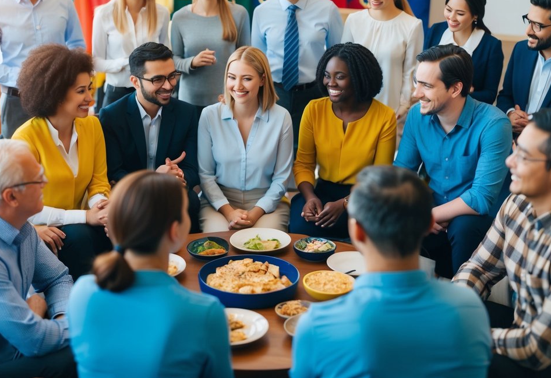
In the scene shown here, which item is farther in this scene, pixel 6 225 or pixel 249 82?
pixel 249 82

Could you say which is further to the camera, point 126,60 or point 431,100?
point 126,60

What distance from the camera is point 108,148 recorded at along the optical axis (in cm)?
339

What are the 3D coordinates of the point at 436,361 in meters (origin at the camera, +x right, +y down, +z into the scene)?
(0.36, 0.39, 1.43)

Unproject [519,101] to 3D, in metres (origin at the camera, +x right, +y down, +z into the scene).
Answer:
(1.54, -0.56, 4.02)

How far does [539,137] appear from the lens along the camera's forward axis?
6.47 ft

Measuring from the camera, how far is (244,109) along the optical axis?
3.47m

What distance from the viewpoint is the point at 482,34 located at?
3.93 metres

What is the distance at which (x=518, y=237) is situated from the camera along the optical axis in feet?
7.11

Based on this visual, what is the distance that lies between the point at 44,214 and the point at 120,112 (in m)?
0.77

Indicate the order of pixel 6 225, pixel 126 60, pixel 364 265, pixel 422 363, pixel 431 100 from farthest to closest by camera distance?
pixel 126 60 > pixel 431 100 > pixel 364 265 > pixel 6 225 > pixel 422 363

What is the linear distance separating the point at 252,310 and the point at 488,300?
3.21 feet

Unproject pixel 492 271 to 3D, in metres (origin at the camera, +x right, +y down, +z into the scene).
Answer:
(0.80, 0.30, 2.36)

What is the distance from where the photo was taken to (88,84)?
3.02m

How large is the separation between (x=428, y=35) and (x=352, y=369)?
3.23 metres

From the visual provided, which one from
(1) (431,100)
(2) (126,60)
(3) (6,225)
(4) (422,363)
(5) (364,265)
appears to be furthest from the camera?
(2) (126,60)

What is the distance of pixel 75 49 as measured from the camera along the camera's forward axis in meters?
3.06

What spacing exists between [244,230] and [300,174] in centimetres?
87

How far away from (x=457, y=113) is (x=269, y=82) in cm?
100

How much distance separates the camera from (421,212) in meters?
1.50

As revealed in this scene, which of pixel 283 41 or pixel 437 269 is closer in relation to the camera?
pixel 437 269

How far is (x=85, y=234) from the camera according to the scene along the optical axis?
291 cm

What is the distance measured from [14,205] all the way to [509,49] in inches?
184
